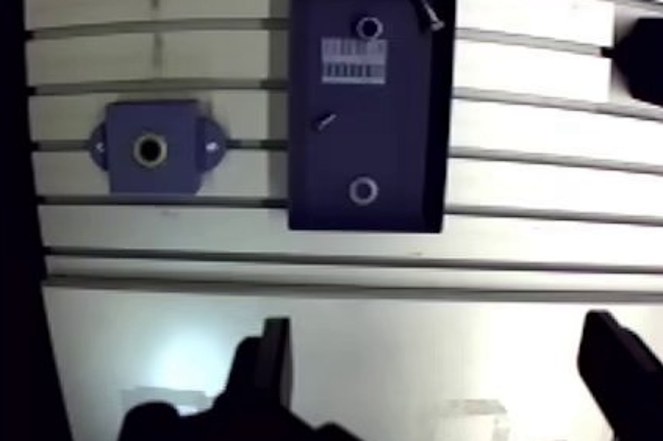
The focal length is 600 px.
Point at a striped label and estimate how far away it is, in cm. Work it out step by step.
Location: (352, 57)
Endpoints: (322, 60), (387, 60)
Span in pixels = 387 − 322 = 65 px
Actual span ≈ 5.1 cm
Distance = focal length × actual span ÷ span in pixels = 600 × 5.1 ÷ 65 = 47.1 cm
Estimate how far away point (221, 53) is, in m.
0.458
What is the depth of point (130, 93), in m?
0.470
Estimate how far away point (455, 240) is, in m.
0.519
